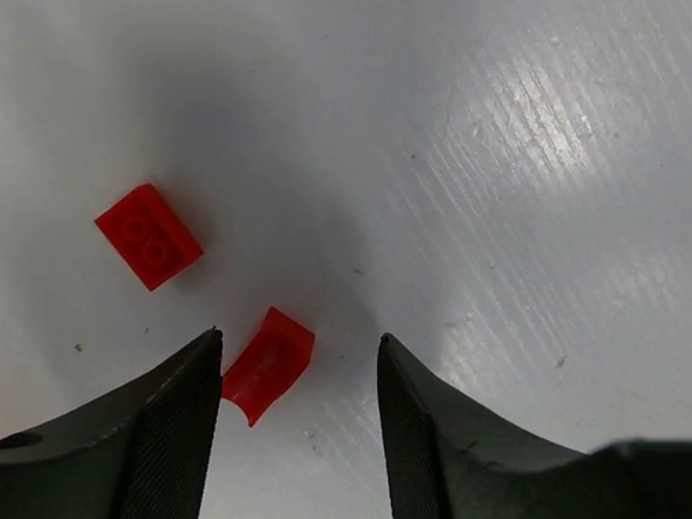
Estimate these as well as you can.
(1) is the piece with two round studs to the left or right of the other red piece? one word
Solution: left
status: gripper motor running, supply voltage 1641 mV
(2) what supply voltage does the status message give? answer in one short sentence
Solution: the supply voltage is 1641 mV.
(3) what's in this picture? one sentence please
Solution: two small red toy bricks lie on a scuffed, pale grey surface, with the dark fingers of a gripper reaching in from the bottom.
(4) How far does the curved red lego at (268, 365) sit from the red studded plate at (149, 235)? Round it. Don't use digits.
Solution: five centimetres
(5) What's the depth to the spot at pixel (61, 465)? Round it. Don't use digits.
Solution: six centimetres
(6) Where along the depth axis is the curved red lego at (268, 365), counting from the camera? Round it. Don't use digits.
Solution: fifteen centimetres
(7) Could you estimate how far the red studded plate at (149, 235) is from the camera? Round it. Don't use digits.
Solution: fourteen centimetres
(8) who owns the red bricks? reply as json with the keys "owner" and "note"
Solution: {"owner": null, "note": "can't tell who owns them from a photo"}
